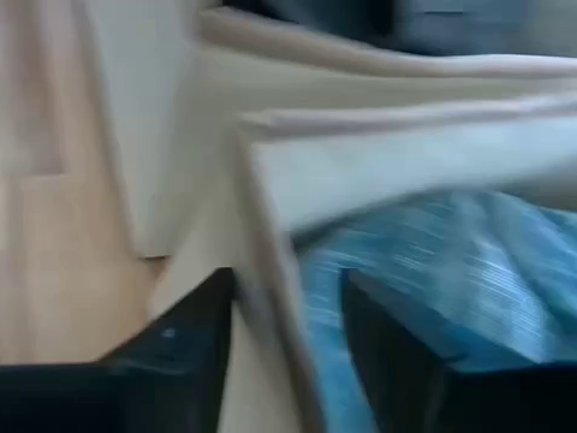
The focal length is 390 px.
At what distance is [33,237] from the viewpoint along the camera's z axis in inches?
9.55

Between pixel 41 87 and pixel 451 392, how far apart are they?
0.34 m

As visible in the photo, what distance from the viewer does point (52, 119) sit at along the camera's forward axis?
0.28 meters

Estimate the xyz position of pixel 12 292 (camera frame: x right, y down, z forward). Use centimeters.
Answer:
(-17.1, 4.7, 22.6)

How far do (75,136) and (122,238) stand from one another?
8.8 centimetres

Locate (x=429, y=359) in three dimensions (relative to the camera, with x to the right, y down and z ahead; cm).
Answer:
(2.3, 2.3, 6.5)

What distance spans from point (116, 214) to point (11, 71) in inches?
5.50

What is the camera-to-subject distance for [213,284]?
8.8cm

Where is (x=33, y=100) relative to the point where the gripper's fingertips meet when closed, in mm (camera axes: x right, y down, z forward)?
(-195, -106, 167)

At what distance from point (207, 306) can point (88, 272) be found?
0.21 metres

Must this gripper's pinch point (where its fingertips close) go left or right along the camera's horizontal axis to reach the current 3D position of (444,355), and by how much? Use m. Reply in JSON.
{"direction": "right", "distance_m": 0.022}

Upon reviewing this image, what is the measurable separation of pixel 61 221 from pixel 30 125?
0.261 ft

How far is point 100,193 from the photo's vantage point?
273mm

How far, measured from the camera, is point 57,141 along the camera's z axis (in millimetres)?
273

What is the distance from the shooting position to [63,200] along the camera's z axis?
10.21 inches

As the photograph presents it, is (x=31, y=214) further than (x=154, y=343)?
Yes

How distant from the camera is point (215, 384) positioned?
0.08 metres

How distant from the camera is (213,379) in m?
0.08

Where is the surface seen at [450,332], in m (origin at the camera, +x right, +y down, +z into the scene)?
(0.029, 0.021, 0.071)

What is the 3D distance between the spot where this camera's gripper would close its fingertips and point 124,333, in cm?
18.3

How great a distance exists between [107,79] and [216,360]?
30.4cm

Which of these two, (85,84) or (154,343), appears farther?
(85,84)

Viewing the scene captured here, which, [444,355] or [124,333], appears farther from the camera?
[124,333]

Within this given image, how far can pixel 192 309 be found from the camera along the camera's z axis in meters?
0.07

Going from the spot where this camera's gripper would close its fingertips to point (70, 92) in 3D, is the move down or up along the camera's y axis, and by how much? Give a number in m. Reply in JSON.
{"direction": "up", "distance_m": 0.117}
